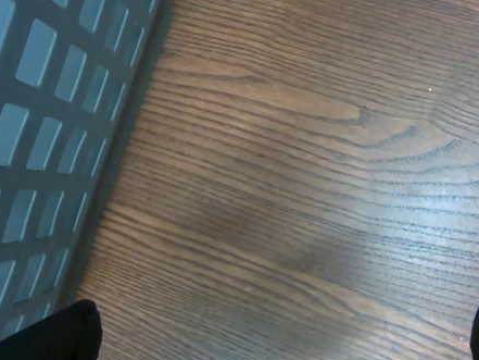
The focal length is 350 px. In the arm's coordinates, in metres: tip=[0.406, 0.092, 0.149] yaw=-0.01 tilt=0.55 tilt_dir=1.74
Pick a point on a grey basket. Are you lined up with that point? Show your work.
Grey basket: pixel (43, 60)
Going straight down, the gripper lands at: (302, 261)
Gap right in the picture ≈ -0.103 m
Gap up in the picture ≈ 0.093 m
Picture right, in the arm's axes = (cos(yaw), sin(yaw)) = (cos(-0.01), sin(-0.01)) = (1.000, -0.010)
Picture up, in the arm's axes = (-sin(yaw), cos(yaw)) = (0.010, 1.000)
Move = gap right * picture right + gap up * picture up = -0.103 * (1.000, -0.010) + 0.093 * (0.010, 1.000) = (-0.102, 0.094) m
Target = tip + move = (0.406, 0.092) + (-0.102, 0.094) = (0.304, 0.186) m
Length of the move = sqrt((-0.102)^2 + 0.094^2) = 0.139 m
Lined up (within 0.02 m)? 0.139 >= 0.02, so no
